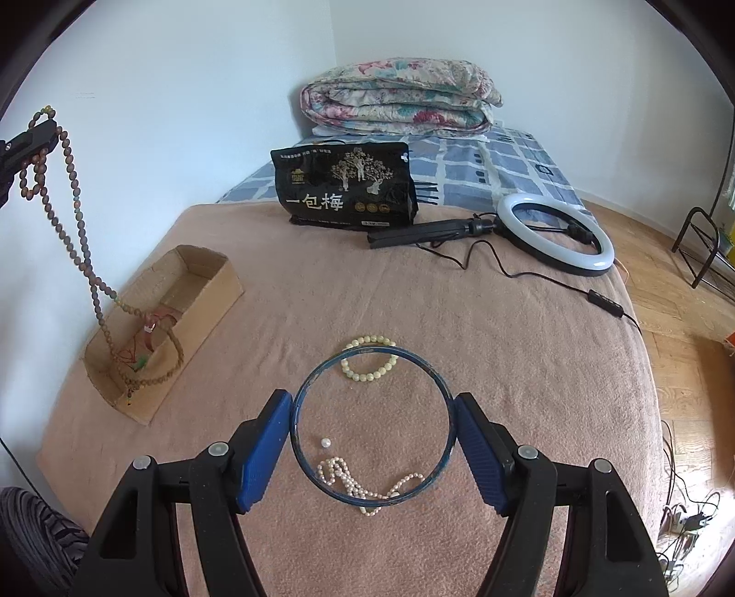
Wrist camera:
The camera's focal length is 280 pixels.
Prompt: Pixel (x=514, y=126) is how far from the camera? Answer in centimeters. A rough figure will do.
Response: Roughly 106 cm

Prompt: i need the depth for the point near (x=148, y=339)
Answer in centimeters. A rough figure will do.
Response: Roughly 29 cm

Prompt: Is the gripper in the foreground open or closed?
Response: Partly open, with a bangle between its jaws.

Prompt: Which of these two is further from the camera: the pink blanket near (x=506, y=368), the loose pearl near (x=325, y=442)?
Response: The pink blanket

Prompt: Report the point-to-point distance between the point near (x=148, y=339) and the loose pearl near (x=325, y=442). Answer in centimeters. A rough figure will do.
Response: Roughly 27 cm

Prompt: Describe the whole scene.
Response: A bed with a pinkish-beige cover holds pieces of jewelry, an open cardboard box, a black printed bag and a ring light, with a folded floral quilt at the far end. In the foreground, two black gripper jaws with blue pads hold a round bangle. On the left, another dark gripper holds a long string of brown beads over the box.

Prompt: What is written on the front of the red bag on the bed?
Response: The bag is black; it reads 一包梅.

